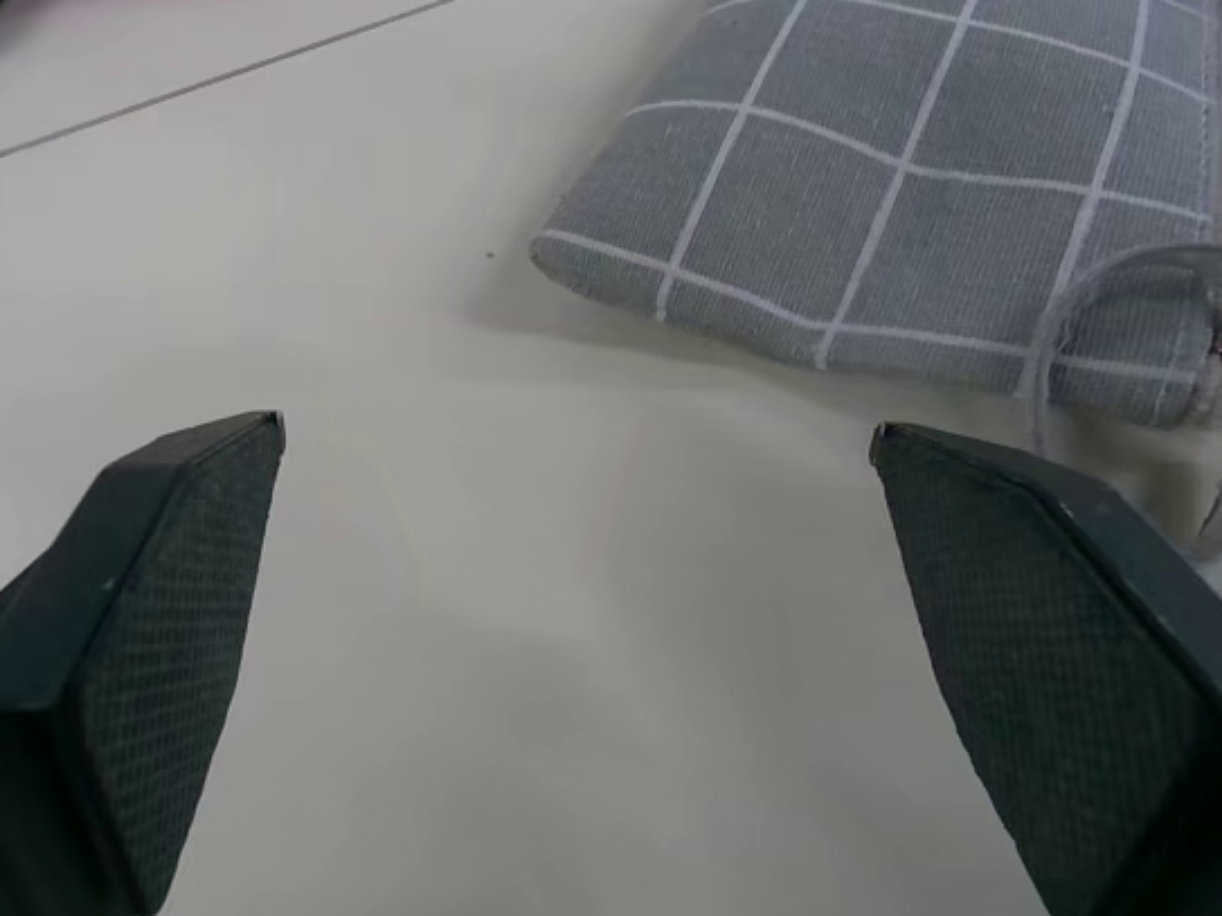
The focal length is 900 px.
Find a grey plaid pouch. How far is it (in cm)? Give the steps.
Pixel: (935, 104)
Edge pixels: (666, 66), (1217, 181)
Span in the image = sqrt((1217 - 666)^2 + (181 - 66)^2) = 563 px
Real span: about 11.7 cm
Distance = focal length * real span / span in the image = 900 * 11.7 / 563 = 18.7 cm
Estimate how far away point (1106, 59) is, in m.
0.193
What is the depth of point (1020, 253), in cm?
17.1
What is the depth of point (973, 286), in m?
0.170
